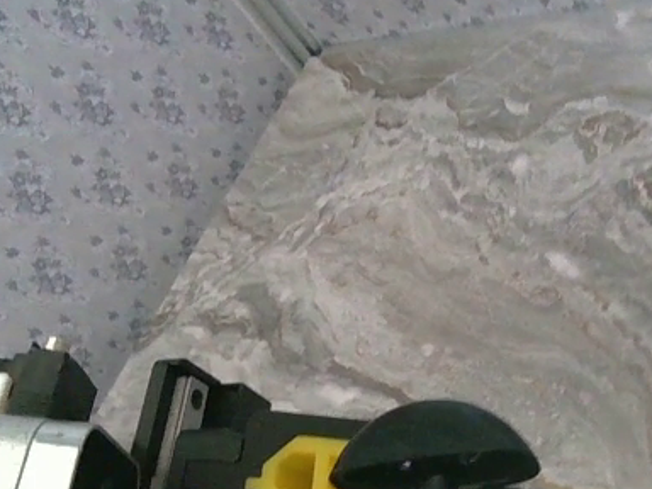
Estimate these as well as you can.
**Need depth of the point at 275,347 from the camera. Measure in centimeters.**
58.7

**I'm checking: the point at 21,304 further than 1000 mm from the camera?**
no

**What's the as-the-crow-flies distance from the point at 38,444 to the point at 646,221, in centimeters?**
42.2

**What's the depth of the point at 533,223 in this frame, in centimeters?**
49.6

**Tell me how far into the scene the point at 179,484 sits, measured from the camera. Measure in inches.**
6.8

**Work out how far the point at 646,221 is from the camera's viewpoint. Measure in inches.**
17.3

